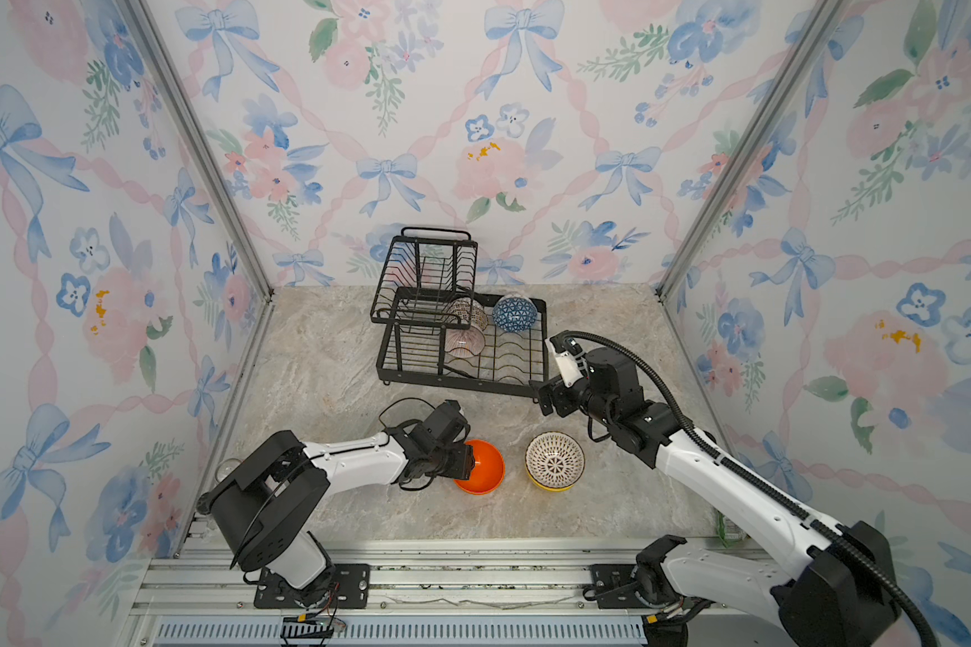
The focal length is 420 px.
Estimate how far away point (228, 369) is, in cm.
106.7
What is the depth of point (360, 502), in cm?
85.2
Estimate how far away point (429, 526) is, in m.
0.821
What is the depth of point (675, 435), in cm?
55.0
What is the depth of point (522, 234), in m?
1.132
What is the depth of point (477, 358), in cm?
105.8
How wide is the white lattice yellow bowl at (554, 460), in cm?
12.4
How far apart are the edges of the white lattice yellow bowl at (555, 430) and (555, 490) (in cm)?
11.8
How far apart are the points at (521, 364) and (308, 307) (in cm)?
61.7
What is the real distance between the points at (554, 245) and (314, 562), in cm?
93.7
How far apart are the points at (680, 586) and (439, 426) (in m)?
0.430
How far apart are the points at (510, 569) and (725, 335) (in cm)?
74.7
